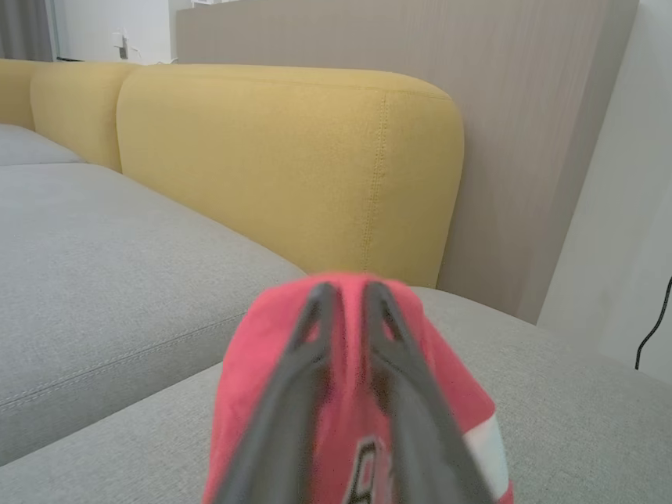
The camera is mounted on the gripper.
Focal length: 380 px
Depth to the surface at 290,136, please. In inches, please.
Answer: 28.0
Which is closer to the camera if you compare the surface at 278,59 and the surface at 541,184?
Answer: surface at 541,184
Could you tell me how far apart the surface at 28,16 and the surface at 278,59 really are? In inches, please.
Answer: 101.7
